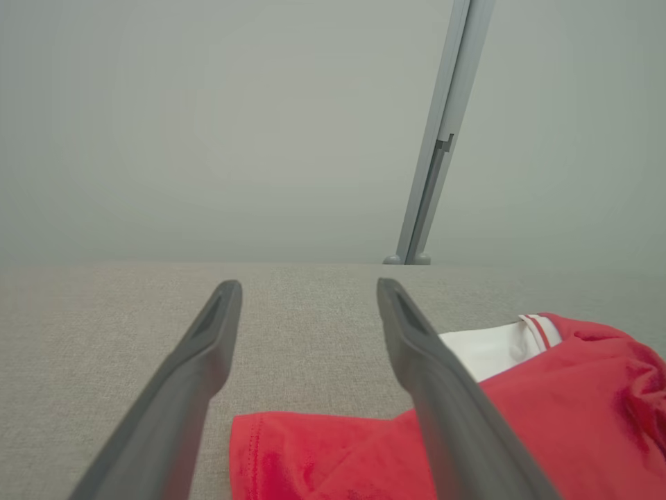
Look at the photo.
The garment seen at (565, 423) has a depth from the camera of 19.3 centimetres.
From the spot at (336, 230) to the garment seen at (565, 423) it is 54.2 centimetres.
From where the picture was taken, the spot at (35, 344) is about 24.8 centimetres away.
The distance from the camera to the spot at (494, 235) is 79.6 centimetres.
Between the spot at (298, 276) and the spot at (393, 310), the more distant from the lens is the spot at (298, 276).
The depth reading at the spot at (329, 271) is 41.0 centimetres.
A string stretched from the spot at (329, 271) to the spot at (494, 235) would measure 53.9 centimetres.
